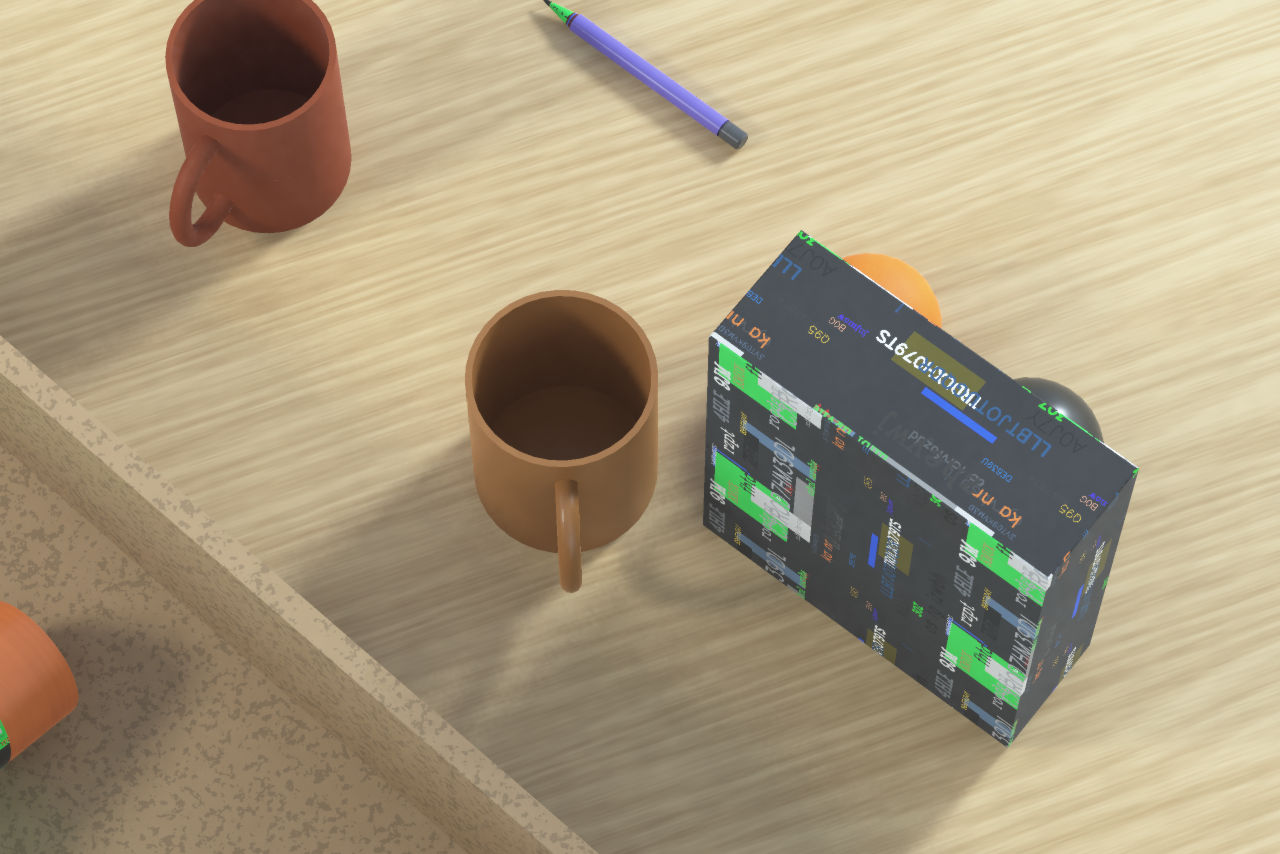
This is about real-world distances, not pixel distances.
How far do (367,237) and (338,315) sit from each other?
0.042m

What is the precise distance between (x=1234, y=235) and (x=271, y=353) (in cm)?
45.0

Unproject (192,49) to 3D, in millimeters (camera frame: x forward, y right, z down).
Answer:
(1922, -203, -171)

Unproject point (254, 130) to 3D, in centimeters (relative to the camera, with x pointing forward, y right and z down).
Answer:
(187.2, -17.1, -13.1)

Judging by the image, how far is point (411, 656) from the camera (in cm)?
188.7

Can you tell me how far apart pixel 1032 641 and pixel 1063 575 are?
0.051 m

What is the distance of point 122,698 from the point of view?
6.156ft

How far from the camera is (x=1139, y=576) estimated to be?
6.237ft

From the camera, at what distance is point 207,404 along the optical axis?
6.348ft

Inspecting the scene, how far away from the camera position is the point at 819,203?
6.477ft

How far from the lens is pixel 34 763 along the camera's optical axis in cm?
186.5

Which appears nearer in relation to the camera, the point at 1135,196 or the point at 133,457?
the point at 133,457

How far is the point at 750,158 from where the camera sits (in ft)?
6.507

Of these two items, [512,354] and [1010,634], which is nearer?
[1010,634]

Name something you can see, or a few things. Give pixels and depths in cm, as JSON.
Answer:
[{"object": "box", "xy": [908, 487], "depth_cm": 170.1}, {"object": "mug", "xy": [250, 86], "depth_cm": 198.8}]

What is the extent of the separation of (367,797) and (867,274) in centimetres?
32.2

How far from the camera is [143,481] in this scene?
1.791 m
